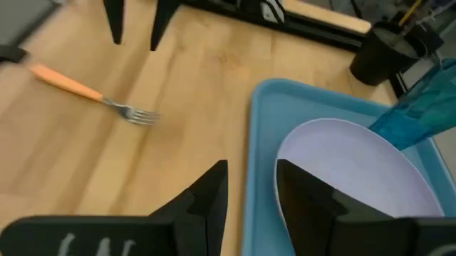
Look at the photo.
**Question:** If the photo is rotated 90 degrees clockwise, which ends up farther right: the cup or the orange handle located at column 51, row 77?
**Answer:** The orange handle.

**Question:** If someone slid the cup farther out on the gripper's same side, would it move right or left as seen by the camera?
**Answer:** Right.

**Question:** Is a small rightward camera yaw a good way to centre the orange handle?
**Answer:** No.

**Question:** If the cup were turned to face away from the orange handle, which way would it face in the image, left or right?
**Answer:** Right.

